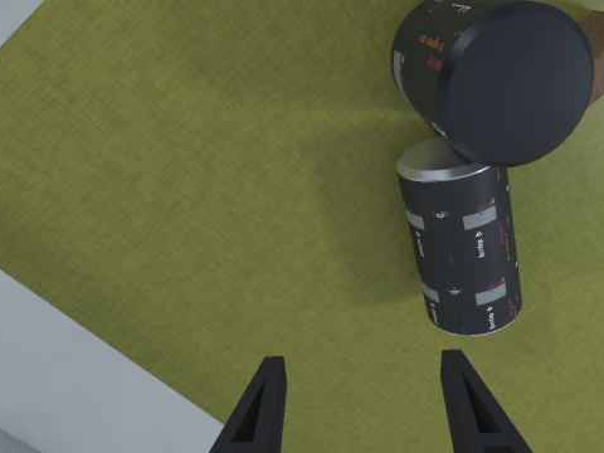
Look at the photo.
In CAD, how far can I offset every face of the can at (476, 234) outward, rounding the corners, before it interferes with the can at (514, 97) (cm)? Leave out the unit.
1.1
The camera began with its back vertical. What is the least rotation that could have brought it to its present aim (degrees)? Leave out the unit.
65
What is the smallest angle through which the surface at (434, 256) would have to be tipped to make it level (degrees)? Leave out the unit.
48
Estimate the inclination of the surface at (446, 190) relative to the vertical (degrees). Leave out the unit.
68
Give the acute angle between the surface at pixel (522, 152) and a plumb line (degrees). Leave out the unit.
89
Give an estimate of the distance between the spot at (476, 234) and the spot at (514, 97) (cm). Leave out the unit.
10.1
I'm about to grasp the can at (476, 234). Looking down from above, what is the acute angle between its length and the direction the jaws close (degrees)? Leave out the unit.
79
